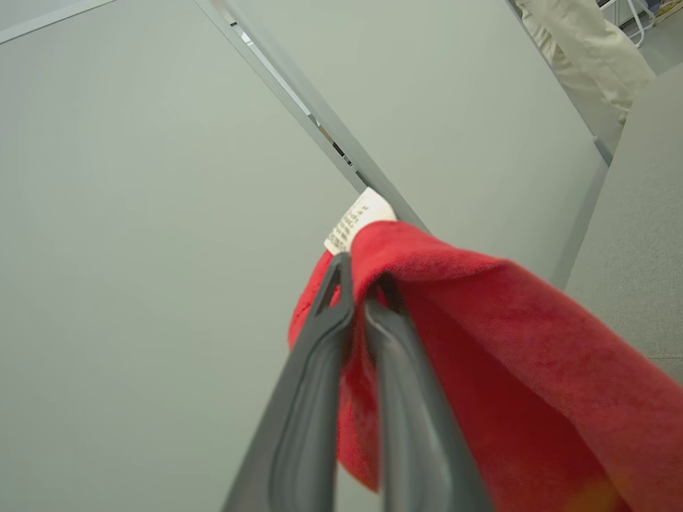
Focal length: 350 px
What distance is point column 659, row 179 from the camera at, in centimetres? The depth is 63.6 centimetres.
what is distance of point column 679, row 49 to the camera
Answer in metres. Close to 1.895 metres.
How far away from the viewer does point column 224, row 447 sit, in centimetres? I'd say 53.9 centimetres.
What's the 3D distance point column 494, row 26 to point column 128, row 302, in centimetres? Looks like 124.3 centimetres.
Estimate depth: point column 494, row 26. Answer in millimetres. It's roughly 1065 millimetres from the lens.
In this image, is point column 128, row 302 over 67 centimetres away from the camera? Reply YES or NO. NO
